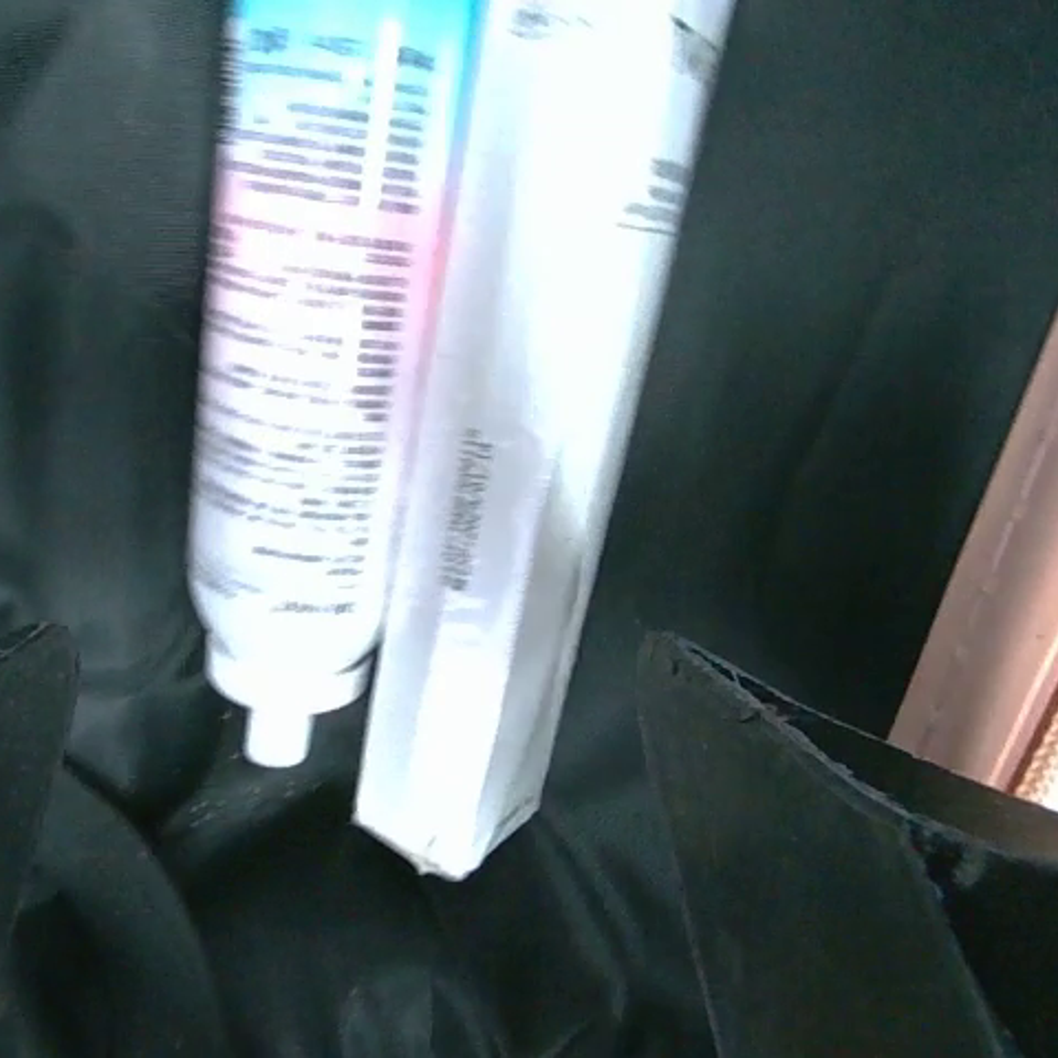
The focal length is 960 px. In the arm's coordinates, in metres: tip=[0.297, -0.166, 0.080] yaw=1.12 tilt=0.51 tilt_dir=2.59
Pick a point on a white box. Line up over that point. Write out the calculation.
White box: at (519, 488)
Where the gripper would land: (351, 576)
Gap right in the picture ~ 0.029 m
Gap up in the picture ~ 0.018 m
Picture right, in the arm's axes = (cos(yaw), sin(yaw)) = (cos(1.12), sin(1.12)) = (0.436, 0.900)
Picture up, in the arm's axes = (-sin(yaw), cos(yaw)) = (-0.900, 0.436)
Move = gap right * picture right + gap up * picture up = 0.029 * (0.436, 0.900) + 0.018 * (-0.900, 0.436) = (-0.004, 0.034) m
New position = tip + move = (0.297, -0.166) + (-0.004, 0.034) = (0.293, -0.132) m
Length of the move = sqrt((-0.004)**2 + 0.034**2) = 0.034 m
Already lined up (within 0.02 m)? 0.034 >= 0.02, so no
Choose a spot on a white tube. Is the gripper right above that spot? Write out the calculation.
White tube: at (307, 397)
Where the gripper would land: (351, 576)
Gap right in the picture ~ -0.007 m
Gap up in the picture ~ 0.033 m
Picture right, in the arm's axes = (cos(yaw), sin(yaw)) = (cos(1.12), sin(1.12)) = (0.436, 0.900)
Picture up, in the arm's axes = (-sin(yaw), cos(yaw)) = (-0.900, 0.436)
Move = gap right * picture right + gap up * picture up = -0.007 * (0.436, 0.900) + 0.033 * (-0.900, 0.436) = (-0.033, 0.008) m
New position = tip + move = (0.297, -0.166) + (-0.033, 0.008) = (0.264, -0.158) m
Length of the move = sqrt((-0.033)**2 + 0.008**2) = 0.034 m
Lined up (within 0.02 m)? 0.034 >= 0.02, so no
